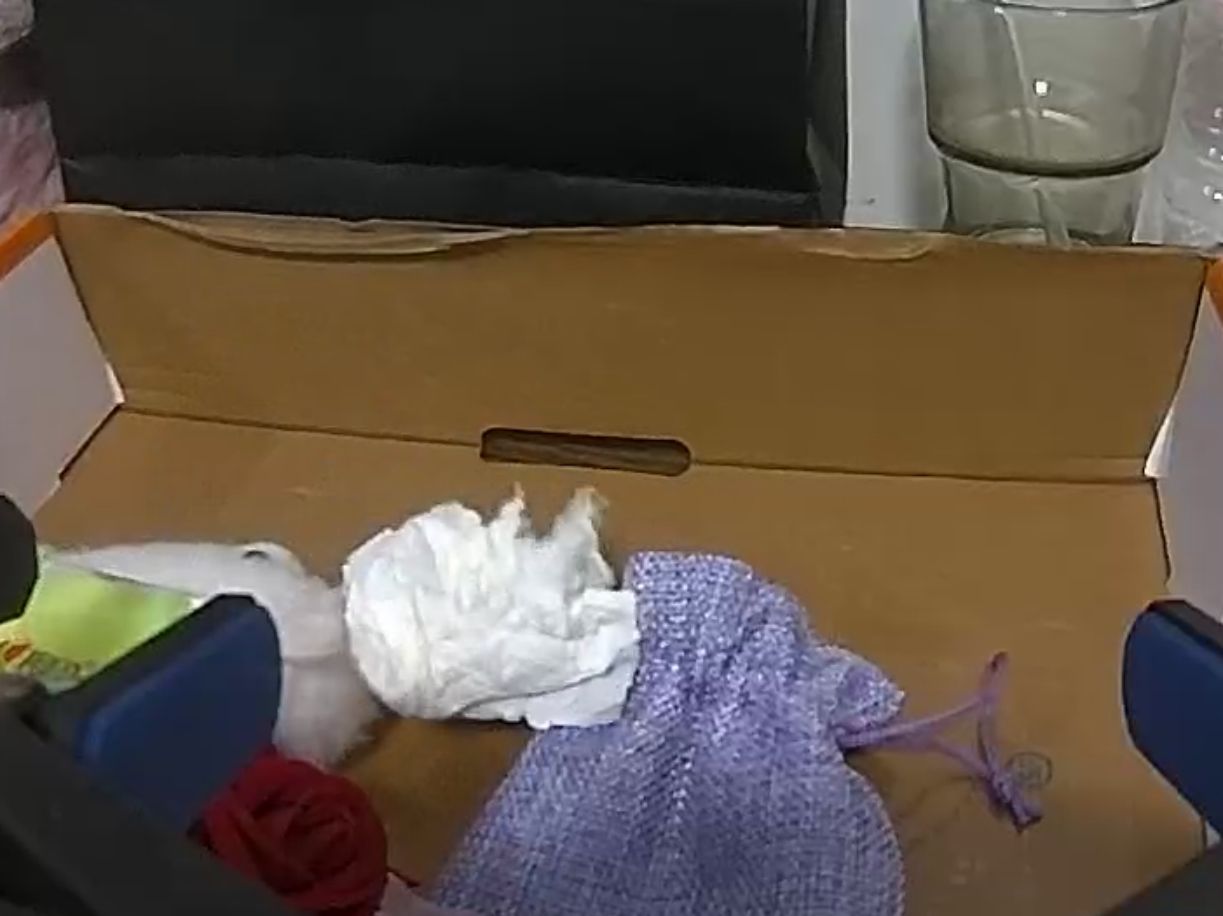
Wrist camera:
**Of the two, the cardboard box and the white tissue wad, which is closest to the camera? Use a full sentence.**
Looking at the cardboard box and the white tissue wad, the camera sits closer to the white tissue wad.

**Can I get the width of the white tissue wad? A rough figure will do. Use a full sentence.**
The estimated width of the white tissue wad is 0.06 m.

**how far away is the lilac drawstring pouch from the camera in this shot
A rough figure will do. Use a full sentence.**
The depth of the lilac drawstring pouch is 0.23 m.

